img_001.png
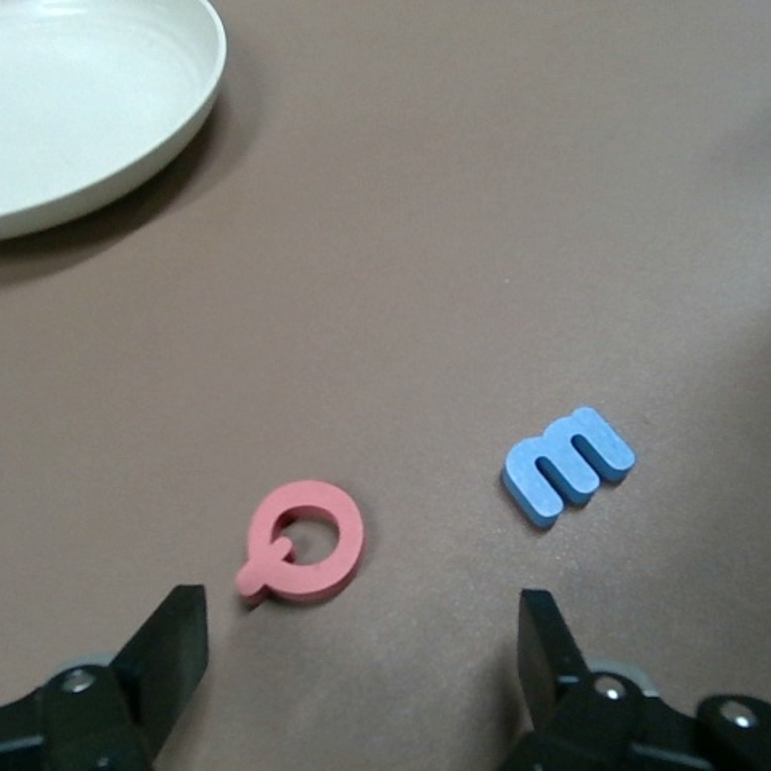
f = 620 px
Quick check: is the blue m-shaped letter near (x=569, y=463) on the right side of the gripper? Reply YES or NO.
YES
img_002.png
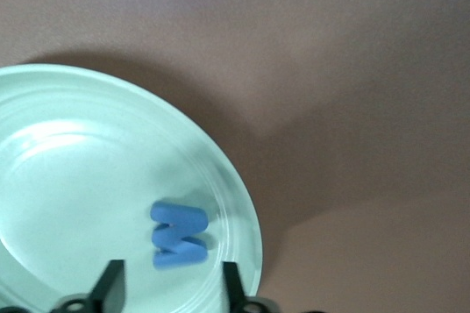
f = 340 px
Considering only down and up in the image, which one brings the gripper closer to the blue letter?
up
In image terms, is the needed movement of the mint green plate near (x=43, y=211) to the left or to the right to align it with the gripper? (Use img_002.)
right
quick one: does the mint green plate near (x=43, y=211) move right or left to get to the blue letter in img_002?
right
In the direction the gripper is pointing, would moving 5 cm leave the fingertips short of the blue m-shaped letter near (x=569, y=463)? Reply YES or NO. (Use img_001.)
NO
